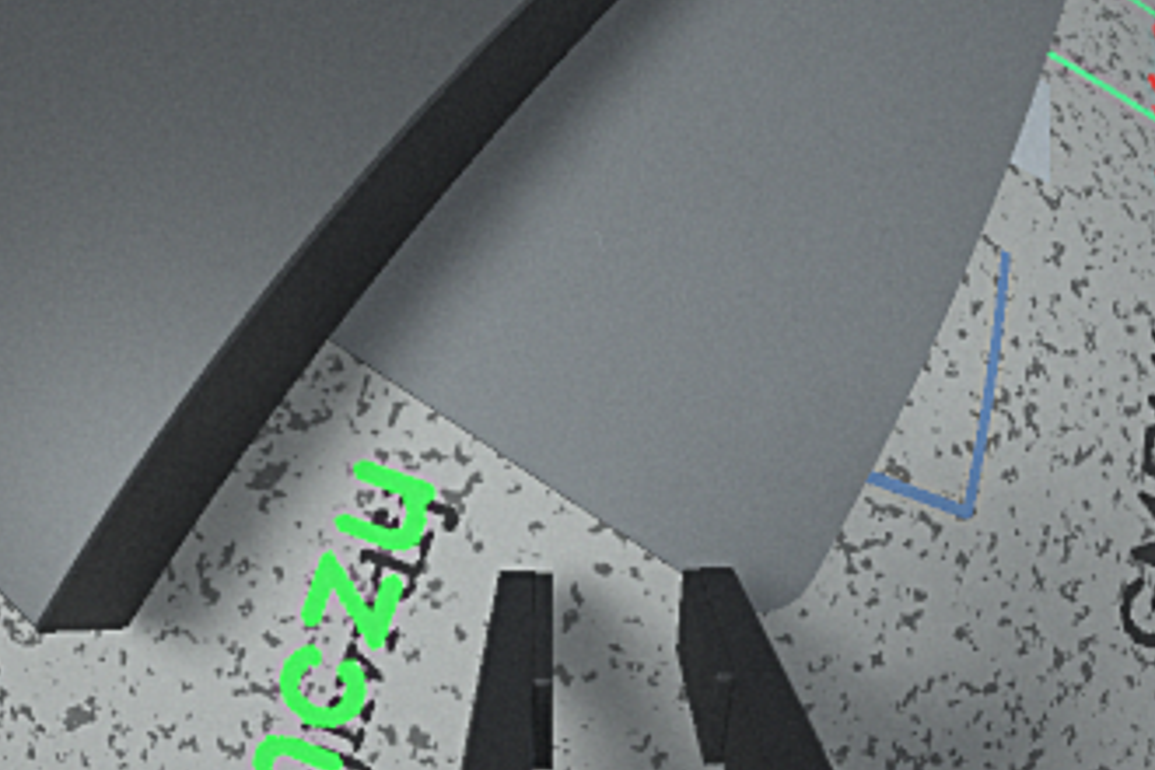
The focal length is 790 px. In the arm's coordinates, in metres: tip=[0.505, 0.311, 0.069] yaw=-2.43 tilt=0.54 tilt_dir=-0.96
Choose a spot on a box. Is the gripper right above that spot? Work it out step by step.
Box: pixel (197, 120)
Where the gripper would land: (605, 610)
Error right in the picture ≈ -0.066 m
Error up in the picture ≈ 0.074 m
Picture right, in the arm's axes = (cos(yaw), sin(yaw)) = (cos(-2.43), sin(-2.43)) = (-0.757, -0.653)
Picture up, in the arm's axes = (-sin(yaw), cos(yaw)) = (0.653, -0.757)
Move = error right * picture right + error up * picture up = -0.066 * (-0.757, -0.653) + 0.074 * (0.653, -0.757) = (0.098, -0.013) m
Goal = tip + move = (0.505, 0.311) + (0.098, -0.013) = (0.603, 0.298) m
Length of the move = sqrt(0.098^2 + (-0.013)^2) = 0.099 m
Lined up (within 0.02 m)? 0.099 >= 0.02, so no
